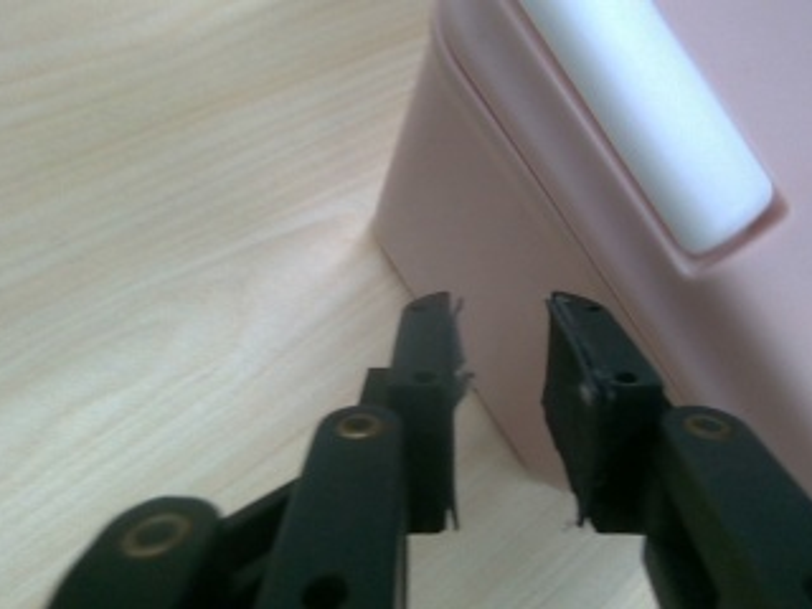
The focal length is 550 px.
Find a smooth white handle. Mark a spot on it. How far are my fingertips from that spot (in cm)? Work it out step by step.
Where the fingertips would meet: pixel (493, 341), depth ~ 11.4 cm
Smooth white handle: pixel (691, 161), depth ~ 9.4 cm
Ahead = object depth - fingertip depth = 9.4 - 11.4 = -2.0 cm
Right of the fingertips ~ 3.2 cm
Down from the fingertips ~ -3.2 cm
Distance = sqrt(ahead**2 + right**2 + down**2) = sqrt((-2.0)**2 + 3.2**2 + (-3.2)**2) = 4.9 cm
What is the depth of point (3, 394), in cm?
18.6
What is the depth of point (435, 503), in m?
0.077
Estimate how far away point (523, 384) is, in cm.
18.8
